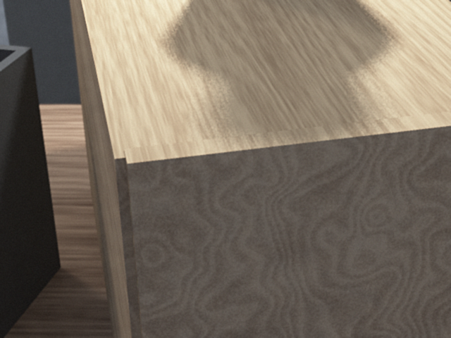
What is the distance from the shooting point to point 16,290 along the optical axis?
639 millimetres

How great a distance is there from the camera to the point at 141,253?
319 mm

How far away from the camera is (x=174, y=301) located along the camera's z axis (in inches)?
13.00

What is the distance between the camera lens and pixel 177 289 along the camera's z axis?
0.328 m

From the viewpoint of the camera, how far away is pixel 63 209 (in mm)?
773

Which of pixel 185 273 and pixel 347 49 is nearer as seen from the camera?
pixel 185 273

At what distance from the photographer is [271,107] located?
33.7 centimetres

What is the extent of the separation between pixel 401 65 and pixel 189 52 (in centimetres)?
8.3

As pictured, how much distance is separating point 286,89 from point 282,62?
0.085ft

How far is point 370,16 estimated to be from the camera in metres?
0.416

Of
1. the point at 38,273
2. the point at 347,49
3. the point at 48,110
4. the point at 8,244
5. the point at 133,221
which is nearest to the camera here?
the point at 133,221

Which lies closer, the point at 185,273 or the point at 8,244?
the point at 185,273

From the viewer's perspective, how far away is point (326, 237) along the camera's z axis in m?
0.330

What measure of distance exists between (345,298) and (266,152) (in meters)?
0.069

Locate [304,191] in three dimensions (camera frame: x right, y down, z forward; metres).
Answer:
(0.026, 0.007, 0.320)

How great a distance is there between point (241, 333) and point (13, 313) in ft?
1.092

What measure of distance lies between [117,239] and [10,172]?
0.877 feet

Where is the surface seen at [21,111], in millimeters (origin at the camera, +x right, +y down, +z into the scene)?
(-130, -37, 617)

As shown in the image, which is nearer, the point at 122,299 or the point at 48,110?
the point at 122,299

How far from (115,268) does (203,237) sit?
10.7 centimetres

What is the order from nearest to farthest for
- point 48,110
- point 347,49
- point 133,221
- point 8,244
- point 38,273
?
point 133,221, point 347,49, point 8,244, point 38,273, point 48,110

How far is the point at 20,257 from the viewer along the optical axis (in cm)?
63.8

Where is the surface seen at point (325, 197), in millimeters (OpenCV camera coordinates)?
(33, 10, 323)
